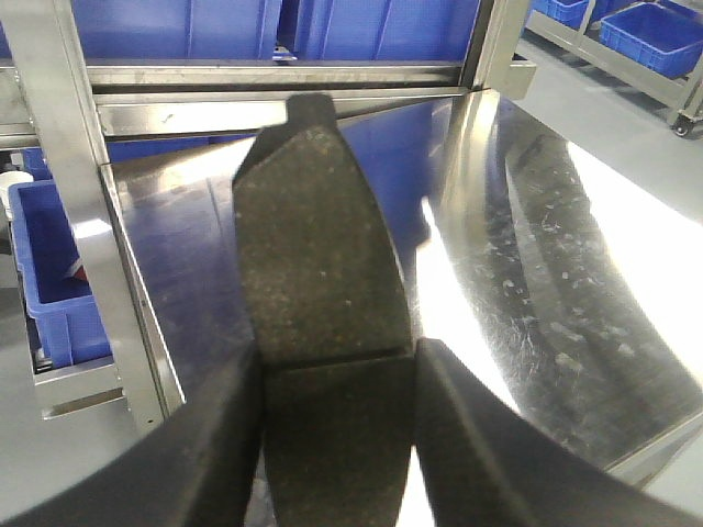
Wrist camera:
Q1. What is the direct line distance between the point at (615, 294) and the point at (372, 88)?
A: 876 mm
B: 238 mm
C: 1680 mm
D: 456 mm
A1. D

Q2. How far away does the point at (547, 254) sit from the point where this was shot?
A: 587 mm
B: 899 mm
C: 383 mm
D: 1377 mm
A2. A

Q3. From the camera's point of view, how much farther is the point at (68, 422) than the point at (357, 368)?
A: 608 mm
B: 1156 mm
A3. B

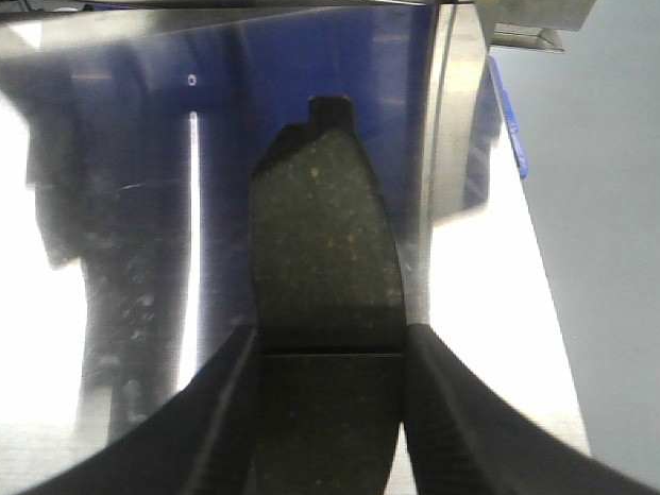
Q4. What is the direct line distance between the point at (210, 96) and the point at (557, 431)?
A: 395 mm
B: 4149 mm
C: 1895 mm
D: 865 mm
A4. A

Q5. How far away does the point at (557, 431) sit from the point where this was shot?
A: 306 mm
B: 644 mm
C: 145 mm
A5. A

Q6. From the camera's point of view, how much farther is the point at (224, 182) than the point at (7, 381)?
A: 29 mm
B: 93 mm
C: 16 mm
D: 52 mm
A6. B

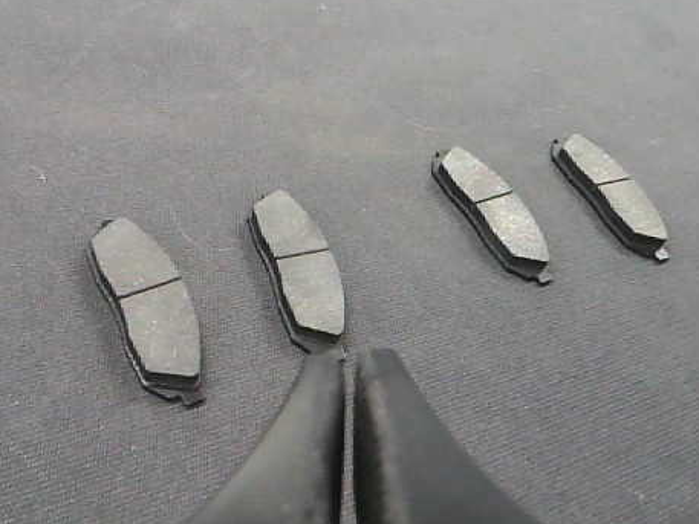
Q7. What is the direct line distance between the point at (242, 265) and the point at (377, 463)?
A: 634 mm
B: 86 mm
C: 326 mm
D: 168 mm
A7. C

Q8. How far away does the point at (377, 463) sit from the point where this was shot?
A: 186 mm
B: 90 mm
A8. B

